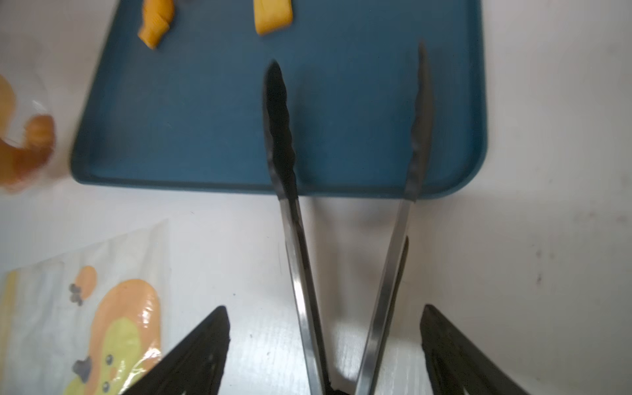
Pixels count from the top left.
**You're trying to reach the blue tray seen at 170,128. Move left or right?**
left

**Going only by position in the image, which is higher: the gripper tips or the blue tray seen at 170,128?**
the blue tray seen at 170,128

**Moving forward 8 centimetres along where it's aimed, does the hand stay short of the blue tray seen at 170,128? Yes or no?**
yes

